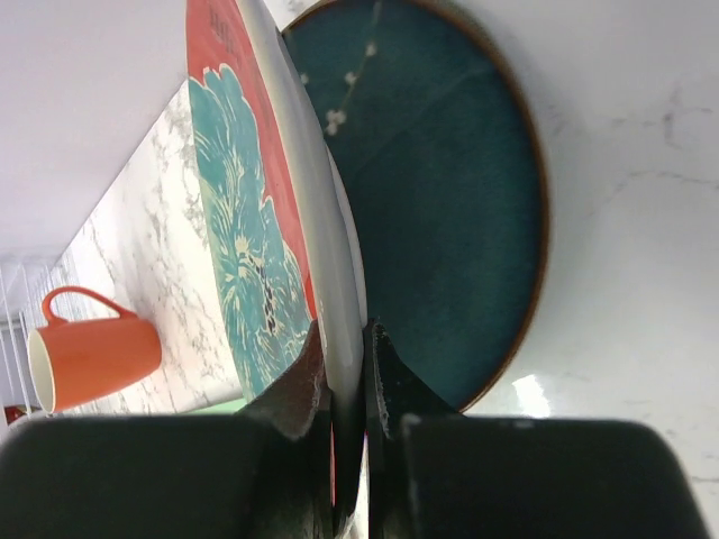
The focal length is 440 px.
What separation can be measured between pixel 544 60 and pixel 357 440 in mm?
172

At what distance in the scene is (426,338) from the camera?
0.690 feet

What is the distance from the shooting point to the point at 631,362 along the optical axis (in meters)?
0.17

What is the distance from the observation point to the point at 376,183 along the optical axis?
227 mm

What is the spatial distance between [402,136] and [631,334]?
0.430ft

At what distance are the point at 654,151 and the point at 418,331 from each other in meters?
0.12

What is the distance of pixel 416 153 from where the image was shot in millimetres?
208

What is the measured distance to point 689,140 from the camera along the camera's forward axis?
0.15m

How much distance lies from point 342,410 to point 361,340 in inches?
0.70

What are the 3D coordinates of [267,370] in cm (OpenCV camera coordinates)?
(-4.6, 5.2, 22.8)

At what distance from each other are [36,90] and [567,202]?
381mm

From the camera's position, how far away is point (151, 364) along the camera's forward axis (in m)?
0.46

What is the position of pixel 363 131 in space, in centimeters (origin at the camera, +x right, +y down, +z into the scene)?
(0.3, -7.1, 22.6)

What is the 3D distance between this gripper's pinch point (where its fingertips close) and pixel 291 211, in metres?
0.05

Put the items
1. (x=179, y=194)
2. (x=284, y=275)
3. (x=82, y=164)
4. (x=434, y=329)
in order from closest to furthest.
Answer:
(x=284, y=275)
(x=434, y=329)
(x=179, y=194)
(x=82, y=164)

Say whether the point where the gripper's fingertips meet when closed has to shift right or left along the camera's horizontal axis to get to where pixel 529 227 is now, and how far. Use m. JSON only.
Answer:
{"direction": "right", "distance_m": 0.070}

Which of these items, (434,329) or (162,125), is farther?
(162,125)

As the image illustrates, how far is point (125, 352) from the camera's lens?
1.415 feet

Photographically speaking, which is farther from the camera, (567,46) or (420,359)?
(420,359)

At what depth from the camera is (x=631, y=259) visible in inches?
6.70

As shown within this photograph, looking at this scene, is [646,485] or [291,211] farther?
[291,211]

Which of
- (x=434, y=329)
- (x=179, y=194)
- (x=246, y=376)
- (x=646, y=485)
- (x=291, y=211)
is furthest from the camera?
(x=179, y=194)

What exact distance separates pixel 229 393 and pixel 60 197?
0.32m

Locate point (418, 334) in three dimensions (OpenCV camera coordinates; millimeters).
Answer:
(30, 31, 214)

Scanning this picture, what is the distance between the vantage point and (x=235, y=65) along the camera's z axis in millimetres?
168

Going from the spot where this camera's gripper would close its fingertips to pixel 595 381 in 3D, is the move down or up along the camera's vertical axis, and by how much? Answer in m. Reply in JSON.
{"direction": "down", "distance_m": 0.026}

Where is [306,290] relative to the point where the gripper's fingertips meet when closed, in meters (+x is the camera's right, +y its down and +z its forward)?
(-0.018, -0.013, 0.022)
